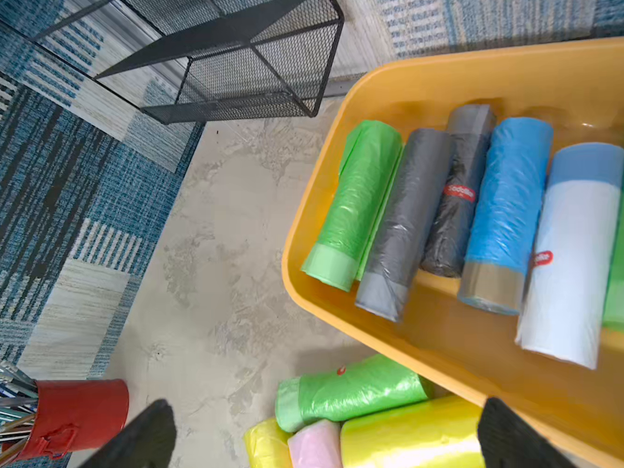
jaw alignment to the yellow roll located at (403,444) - Right: 5.8 centimetres, down: 14.5 centimetres.
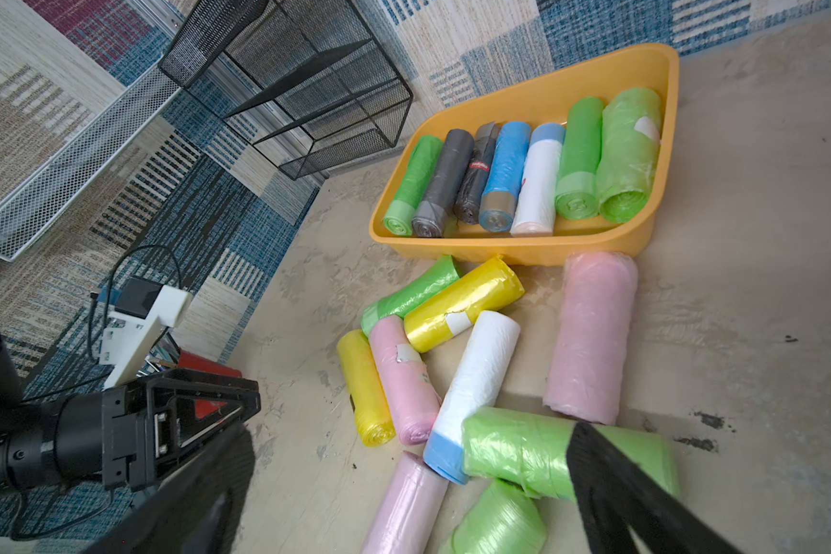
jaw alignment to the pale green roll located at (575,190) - Right: 17.1 centimetres, up: 0.1 centimetres.
